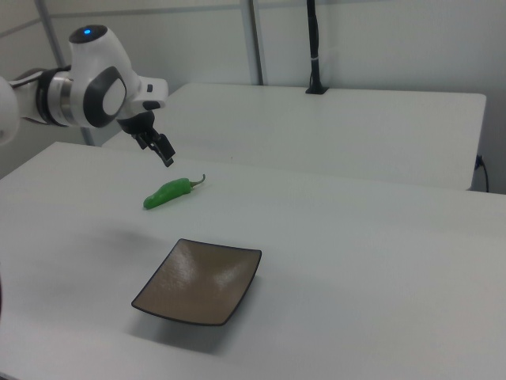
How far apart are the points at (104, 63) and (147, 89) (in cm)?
12.0
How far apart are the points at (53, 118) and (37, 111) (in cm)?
2.9
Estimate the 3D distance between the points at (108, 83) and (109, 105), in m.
0.038
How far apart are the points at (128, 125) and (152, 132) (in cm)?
5.7
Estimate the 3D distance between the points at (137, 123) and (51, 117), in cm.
18.1
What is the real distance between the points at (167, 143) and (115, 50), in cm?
23.5
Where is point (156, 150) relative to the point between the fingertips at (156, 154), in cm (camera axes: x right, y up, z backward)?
1.5, 0.3, 7.3
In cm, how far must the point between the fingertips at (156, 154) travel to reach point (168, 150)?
8.2
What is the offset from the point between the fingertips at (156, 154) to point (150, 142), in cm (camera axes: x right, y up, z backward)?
0.3, 2.2, 8.1
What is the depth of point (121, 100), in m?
0.869
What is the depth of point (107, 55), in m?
0.846
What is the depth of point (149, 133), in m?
1.021
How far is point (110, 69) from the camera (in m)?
0.851
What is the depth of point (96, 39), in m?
0.829
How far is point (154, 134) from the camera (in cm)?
102.2
